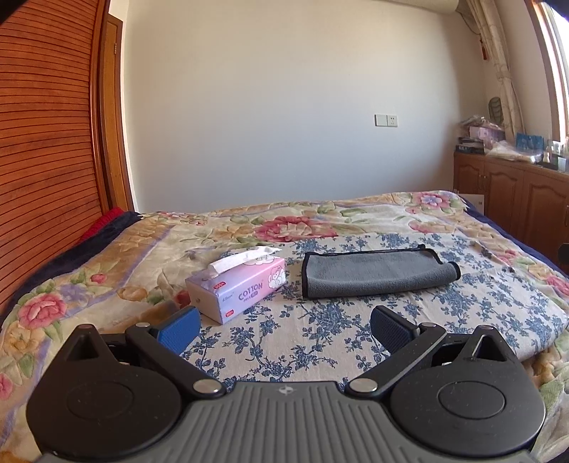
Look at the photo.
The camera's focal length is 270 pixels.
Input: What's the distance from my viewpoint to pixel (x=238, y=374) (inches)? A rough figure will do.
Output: Pixel (x=238, y=374) sits about 11 inches away.
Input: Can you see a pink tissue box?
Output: yes
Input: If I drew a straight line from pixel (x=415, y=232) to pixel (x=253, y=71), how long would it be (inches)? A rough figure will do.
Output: About 59 inches.
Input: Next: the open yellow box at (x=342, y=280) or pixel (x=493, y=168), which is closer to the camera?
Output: I can't find the open yellow box in this picture.
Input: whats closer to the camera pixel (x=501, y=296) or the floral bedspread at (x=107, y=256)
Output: Pixel (x=501, y=296), by the look of it.
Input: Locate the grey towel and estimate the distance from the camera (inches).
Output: (x=377, y=272), 19 inches
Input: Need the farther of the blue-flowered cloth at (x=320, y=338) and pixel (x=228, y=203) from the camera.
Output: Pixel (x=228, y=203) is farther.
